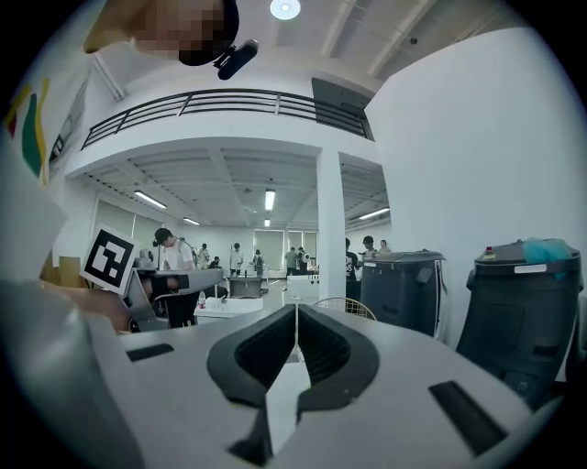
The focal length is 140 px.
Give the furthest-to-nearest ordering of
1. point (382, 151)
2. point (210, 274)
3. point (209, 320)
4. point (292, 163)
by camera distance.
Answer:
point (292, 163) → point (382, 151) → point (209, 320) → point (210, 274)

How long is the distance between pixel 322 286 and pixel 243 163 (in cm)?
230.7

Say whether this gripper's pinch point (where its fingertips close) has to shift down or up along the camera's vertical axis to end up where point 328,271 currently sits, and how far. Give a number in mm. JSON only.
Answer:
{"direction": "down", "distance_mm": 306}

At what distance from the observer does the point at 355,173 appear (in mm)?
2434

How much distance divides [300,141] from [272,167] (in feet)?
3.236

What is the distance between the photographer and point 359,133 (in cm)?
198.8

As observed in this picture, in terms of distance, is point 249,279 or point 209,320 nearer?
point 209,320

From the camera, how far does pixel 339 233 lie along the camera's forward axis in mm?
1430

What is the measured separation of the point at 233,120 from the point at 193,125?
1.720 feet

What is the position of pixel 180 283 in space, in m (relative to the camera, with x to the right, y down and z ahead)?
(-0.152, 0.063, 0.147)

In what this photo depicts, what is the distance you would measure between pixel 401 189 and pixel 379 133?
1.059 metres

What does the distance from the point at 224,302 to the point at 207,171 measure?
2.411 meters

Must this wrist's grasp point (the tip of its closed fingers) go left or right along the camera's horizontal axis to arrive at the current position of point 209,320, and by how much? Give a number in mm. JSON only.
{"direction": "left", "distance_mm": 827}

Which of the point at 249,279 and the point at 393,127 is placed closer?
the point at 393,127

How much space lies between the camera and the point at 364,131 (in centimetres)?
199.7

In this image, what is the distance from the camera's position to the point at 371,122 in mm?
1816

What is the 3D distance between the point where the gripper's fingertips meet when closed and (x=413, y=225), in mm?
1876

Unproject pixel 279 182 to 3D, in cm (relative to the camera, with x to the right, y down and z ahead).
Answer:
(-34.6, -117.0, 291.0)

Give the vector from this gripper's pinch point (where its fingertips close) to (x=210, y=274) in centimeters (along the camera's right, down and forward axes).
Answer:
(-12.3, 0.6, 8.3)

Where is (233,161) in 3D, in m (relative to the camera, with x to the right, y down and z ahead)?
(-1.059, -1.280, 2.100)

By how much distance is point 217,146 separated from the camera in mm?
1410

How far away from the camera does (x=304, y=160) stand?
2161 millimetres

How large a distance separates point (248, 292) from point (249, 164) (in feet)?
10.048

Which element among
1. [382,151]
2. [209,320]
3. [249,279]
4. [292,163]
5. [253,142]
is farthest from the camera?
[249,279]

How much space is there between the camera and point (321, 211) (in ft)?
5.149

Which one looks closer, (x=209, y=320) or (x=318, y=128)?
(x=209, y=320)

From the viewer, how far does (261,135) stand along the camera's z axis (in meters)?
1.383
